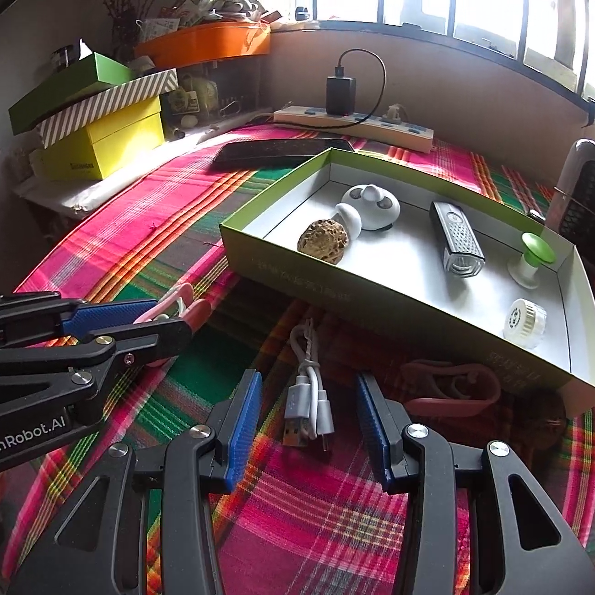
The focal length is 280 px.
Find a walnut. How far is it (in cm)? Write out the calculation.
Position in the image: (324, 240)
Edges: (304, 231), (345, 247)
Apparent size = sqrt((345 - 304)^2 + (247 - 231)^2) = 44 px
Real size ≈ 2.5 cm
Distance = focal length * real size / apparent size = 280 * 2.5 / 44 = 15.9 cm
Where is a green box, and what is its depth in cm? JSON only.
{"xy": [402, 308], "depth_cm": 11.9}
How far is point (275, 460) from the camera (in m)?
0.105
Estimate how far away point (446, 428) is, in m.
0.111
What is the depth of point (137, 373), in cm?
12.7
